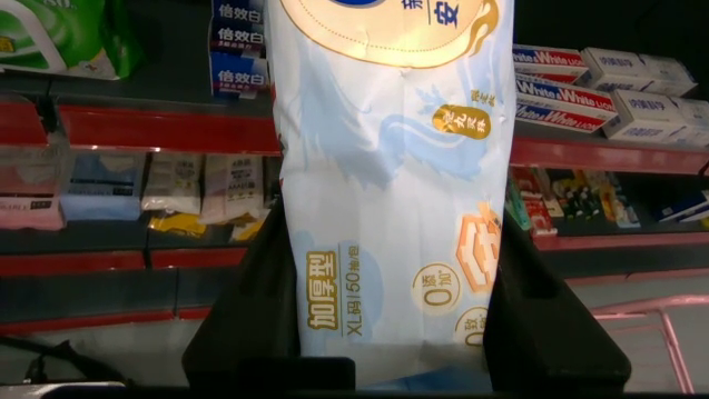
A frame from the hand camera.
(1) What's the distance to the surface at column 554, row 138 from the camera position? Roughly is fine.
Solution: It's about 18 inches away.
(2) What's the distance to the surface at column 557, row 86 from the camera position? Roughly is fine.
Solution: It's about 17 inches away.
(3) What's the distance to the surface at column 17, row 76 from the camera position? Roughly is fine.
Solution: It's about 12 inches away.
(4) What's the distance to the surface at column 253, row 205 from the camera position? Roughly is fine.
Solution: It's about 27 inches away.
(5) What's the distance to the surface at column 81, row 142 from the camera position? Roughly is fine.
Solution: It's about 13 inches away.
